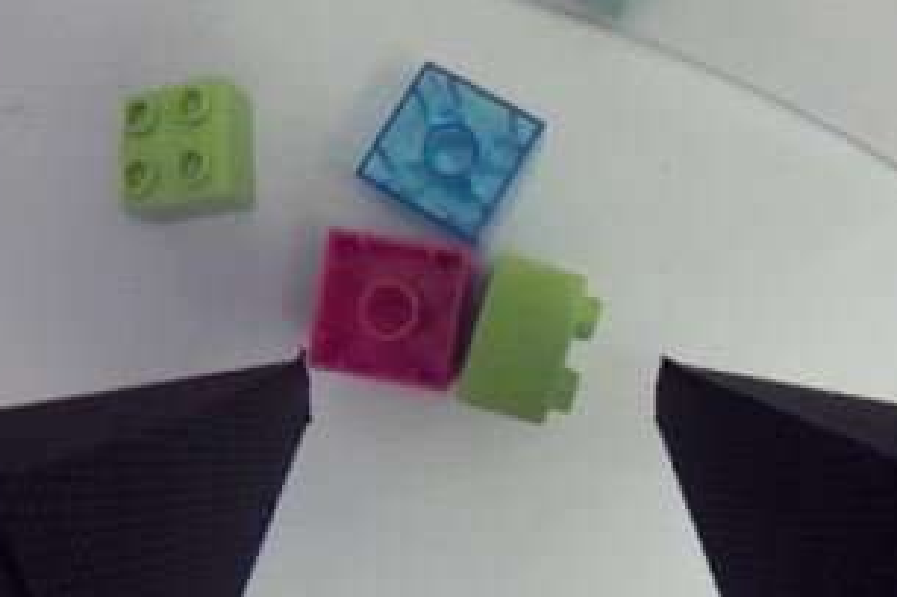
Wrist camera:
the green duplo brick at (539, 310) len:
30mm
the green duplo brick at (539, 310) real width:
18mm
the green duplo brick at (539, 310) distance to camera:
132mm
